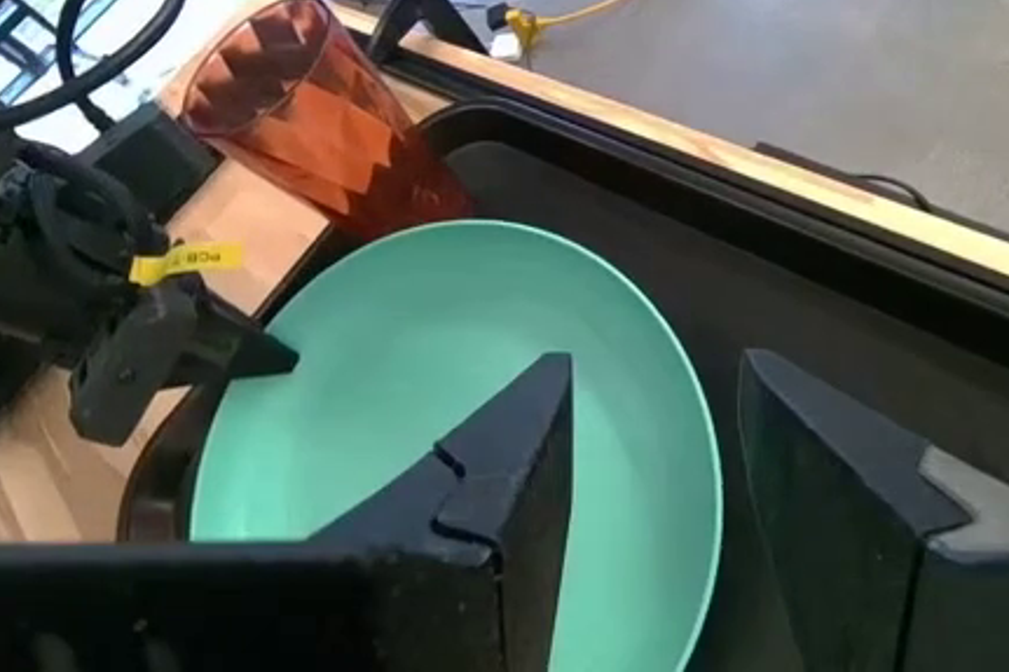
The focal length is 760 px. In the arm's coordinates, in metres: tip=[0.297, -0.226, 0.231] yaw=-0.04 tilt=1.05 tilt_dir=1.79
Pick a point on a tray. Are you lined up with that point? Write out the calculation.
Tray: pixel (956, 357)
Where the gripper would land if lowered straight down: (874, 646)
Error right in the image ~ 0.057 m
Error up in the image ~ 0.108 m
Image right, in the arm's axes = (cos(yaw), sin(yaw)) = (cos(-0.04), sin(-0.04)) = (0.999, -0.040)
Image up, in the arm's axes = (-sin(yaw), cos(yaw)) = (0.040, 0.999)
Move = error right * image right + error up * image up = 0.057 * (0.999, -0.040) + 0.108 * (0.040, 0.999) = (0.061, 0.106) m
Goal = tip + move = (0.297, -0.226) + (0.061, 0.106) = (0.358, -0.120) m
Distance to move = sqrt(0.061**2 + 0.106**2) = 0.122 m
Lined up (within 0.02 m)? 0.122 >= 0.02, so no
